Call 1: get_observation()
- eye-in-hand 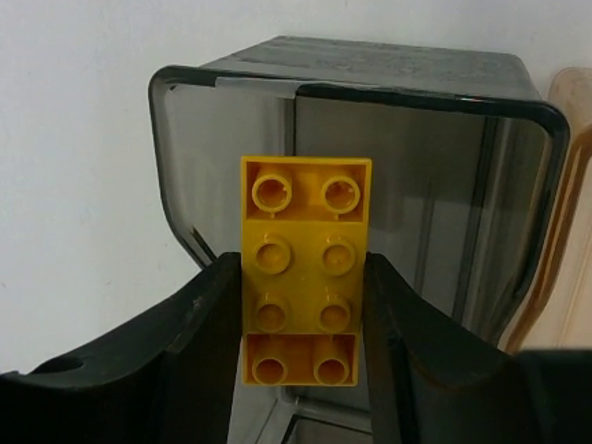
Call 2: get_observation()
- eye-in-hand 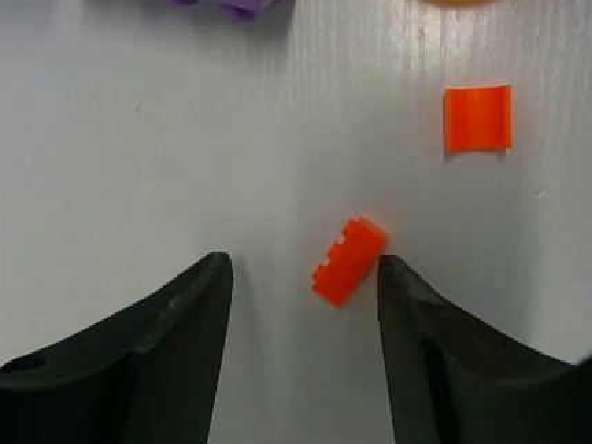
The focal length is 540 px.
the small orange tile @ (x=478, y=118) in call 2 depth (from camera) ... 13.8 centimetres
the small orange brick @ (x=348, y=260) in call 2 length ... 2.6 centimetres
